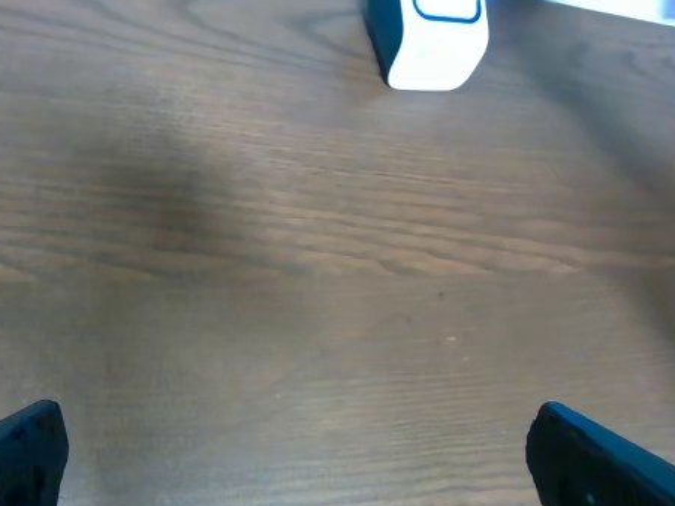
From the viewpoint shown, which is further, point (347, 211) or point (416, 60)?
point (416, 60)

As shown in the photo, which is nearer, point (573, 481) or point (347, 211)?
point (573, 481)

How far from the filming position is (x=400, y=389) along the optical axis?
0.350 m

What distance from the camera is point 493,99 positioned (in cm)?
50.8

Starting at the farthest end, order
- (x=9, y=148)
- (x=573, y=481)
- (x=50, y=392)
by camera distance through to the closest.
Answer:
1. (x=9, y=148)
2. (x=50, y=392)
3. (x=573, y=481)

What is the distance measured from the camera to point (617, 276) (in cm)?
47.4

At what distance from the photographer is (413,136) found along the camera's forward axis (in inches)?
17.69

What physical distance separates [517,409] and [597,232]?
0.209 metres

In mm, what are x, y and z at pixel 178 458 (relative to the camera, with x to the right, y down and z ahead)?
(-95, 123, 281)

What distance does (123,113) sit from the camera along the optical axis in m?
0.353

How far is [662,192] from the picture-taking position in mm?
547

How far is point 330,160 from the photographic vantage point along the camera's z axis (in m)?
0.405

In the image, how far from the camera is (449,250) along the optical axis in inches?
16.28

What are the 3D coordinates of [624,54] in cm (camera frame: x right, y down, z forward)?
(35.3, -24.5, 62.9)

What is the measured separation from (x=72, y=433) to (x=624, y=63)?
0.698 meters

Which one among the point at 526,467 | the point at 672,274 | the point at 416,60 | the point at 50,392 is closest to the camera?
the point at 50,392

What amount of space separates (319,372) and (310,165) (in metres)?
0.165

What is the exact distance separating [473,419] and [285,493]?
0.490ft

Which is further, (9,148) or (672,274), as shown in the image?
(672,274)

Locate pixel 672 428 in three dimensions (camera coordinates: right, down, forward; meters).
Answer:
(0.279, 0.147, 0.427)

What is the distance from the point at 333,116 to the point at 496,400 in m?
0.266

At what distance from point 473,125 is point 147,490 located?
0.414 metres

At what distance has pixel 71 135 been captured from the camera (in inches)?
13.05
